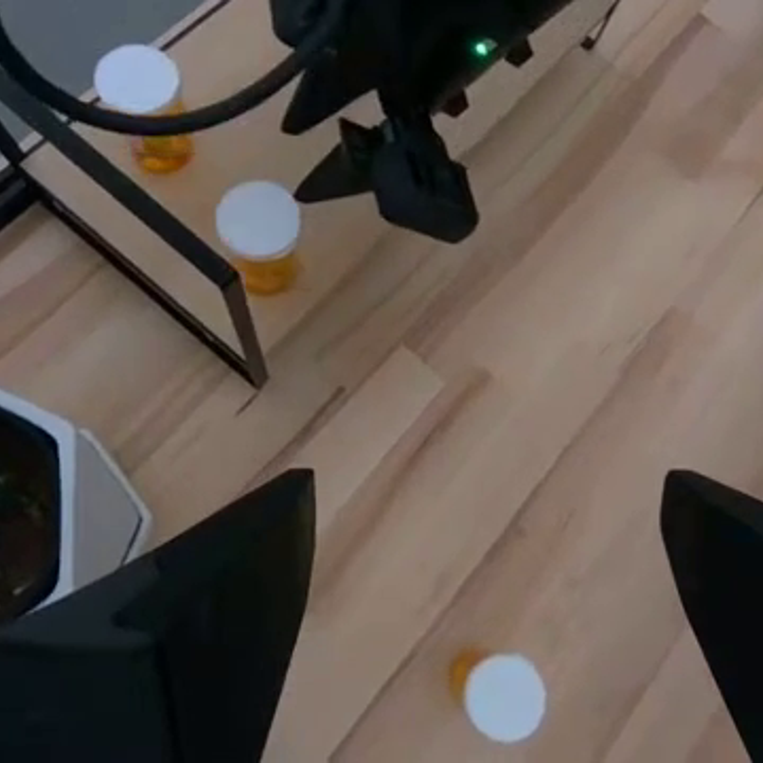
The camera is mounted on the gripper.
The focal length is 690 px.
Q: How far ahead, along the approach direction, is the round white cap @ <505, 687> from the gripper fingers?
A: About 19.7 centimetres.
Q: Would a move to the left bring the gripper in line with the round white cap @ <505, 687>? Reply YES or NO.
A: NO.
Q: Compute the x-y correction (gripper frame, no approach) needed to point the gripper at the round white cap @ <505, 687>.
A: 2.6 centimetres right / 22.4 centimetres down.
